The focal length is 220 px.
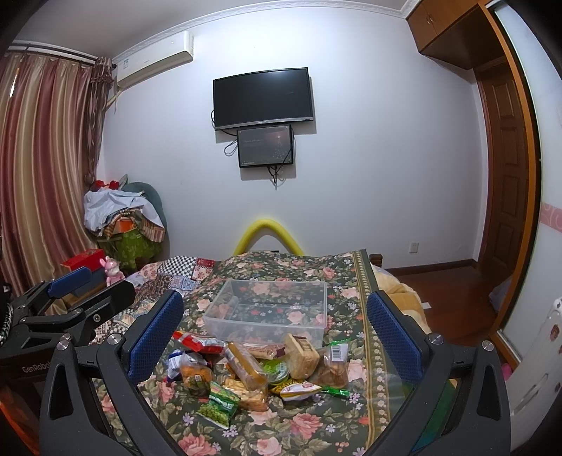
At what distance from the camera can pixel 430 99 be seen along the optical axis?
119.1cm

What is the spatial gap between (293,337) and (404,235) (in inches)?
63.17

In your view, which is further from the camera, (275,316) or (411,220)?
(411,220)

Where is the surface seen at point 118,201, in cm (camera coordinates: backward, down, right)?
(-140.7, -25.5, -125.3)

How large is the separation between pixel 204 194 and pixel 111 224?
0.78 m

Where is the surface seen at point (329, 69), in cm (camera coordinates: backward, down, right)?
(-125.9, -123.0, 41.1)

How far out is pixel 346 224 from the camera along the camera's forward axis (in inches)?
62.86

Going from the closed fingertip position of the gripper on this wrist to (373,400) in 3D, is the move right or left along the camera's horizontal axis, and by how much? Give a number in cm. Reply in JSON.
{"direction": "right", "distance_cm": 15.5}

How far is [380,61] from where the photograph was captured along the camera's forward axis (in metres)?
1.17

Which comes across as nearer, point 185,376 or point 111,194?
point 185,376

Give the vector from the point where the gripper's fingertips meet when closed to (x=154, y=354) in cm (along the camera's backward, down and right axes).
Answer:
(5.8, 1.5, -5.2)

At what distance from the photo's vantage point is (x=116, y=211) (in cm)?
130.4

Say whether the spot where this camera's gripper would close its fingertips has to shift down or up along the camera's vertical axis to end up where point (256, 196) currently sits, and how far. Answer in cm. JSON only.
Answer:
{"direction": "up", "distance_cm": 30.8}

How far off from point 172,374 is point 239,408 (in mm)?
143

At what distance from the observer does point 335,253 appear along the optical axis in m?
1.67

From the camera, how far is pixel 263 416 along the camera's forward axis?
0.793 feet

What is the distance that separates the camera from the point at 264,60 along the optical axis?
50.85 inches

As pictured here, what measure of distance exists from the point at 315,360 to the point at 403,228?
1.60 meters

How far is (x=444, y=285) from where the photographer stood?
1.40 metres

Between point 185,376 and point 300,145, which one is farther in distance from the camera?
point 300,145

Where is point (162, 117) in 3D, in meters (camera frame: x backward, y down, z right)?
(-1.499, -0.993, -0.968)

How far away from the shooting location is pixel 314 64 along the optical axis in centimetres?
125.9

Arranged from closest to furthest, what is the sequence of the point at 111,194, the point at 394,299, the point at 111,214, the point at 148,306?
the point at 394,299, the point at 148,306, the point at 111,214, the point at 111,194

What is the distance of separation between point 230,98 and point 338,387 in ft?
5.52

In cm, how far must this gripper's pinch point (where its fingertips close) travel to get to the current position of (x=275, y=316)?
41.1

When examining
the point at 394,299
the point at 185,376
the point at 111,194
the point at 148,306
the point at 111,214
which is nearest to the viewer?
the point at 185,376

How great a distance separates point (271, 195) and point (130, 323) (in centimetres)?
125.5
